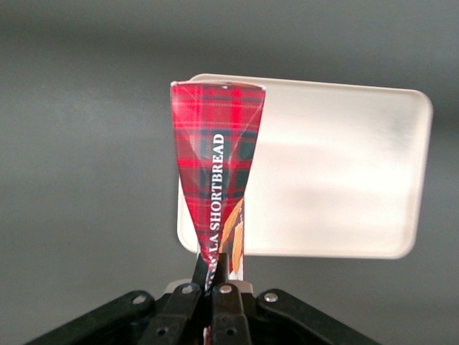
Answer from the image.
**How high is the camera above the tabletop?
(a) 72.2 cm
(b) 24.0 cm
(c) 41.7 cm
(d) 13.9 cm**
(c)

